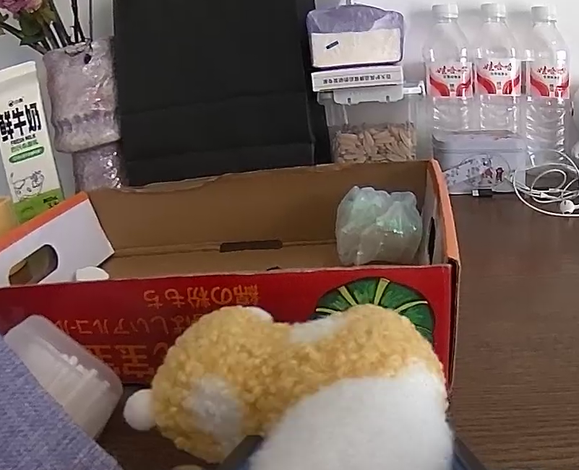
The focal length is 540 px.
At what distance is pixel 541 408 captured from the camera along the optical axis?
225mm

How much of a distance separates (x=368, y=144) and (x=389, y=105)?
0.051m

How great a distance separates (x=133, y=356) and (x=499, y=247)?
30.3cm

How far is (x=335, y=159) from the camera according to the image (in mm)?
628

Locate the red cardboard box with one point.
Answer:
[207, 305]

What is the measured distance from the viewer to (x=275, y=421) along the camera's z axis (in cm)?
13.9

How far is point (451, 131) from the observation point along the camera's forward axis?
0.630m

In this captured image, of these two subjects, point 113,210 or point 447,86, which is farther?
point 447,86

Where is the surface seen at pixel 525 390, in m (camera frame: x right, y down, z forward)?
(0.117, 0.075, 0.241)

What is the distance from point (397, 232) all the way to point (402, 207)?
2.0 centimetres

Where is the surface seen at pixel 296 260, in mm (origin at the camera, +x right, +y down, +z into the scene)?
(5, 21, 439)

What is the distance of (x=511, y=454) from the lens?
0.656ft

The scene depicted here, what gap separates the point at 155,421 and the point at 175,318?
9.4 cm

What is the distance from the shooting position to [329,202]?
45.4 centimetres

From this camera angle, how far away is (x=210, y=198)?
18.71 inches

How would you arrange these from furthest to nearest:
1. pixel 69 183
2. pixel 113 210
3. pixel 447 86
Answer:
pixel 69 183, pixel 447 86, pixel 113 210

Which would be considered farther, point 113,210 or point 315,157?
point 315,157

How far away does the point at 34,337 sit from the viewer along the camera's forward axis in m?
0.230
